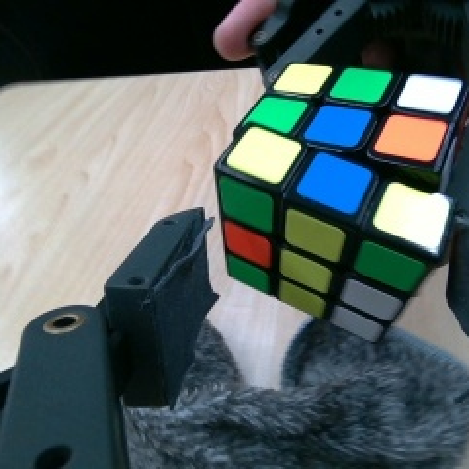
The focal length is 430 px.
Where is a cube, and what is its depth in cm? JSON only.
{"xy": [342, 184], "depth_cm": 10.8}
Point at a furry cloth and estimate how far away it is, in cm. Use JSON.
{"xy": [313, 411], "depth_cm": 15.0}
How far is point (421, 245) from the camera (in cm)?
9.8
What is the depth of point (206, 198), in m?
0.343
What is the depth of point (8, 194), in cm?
38.8
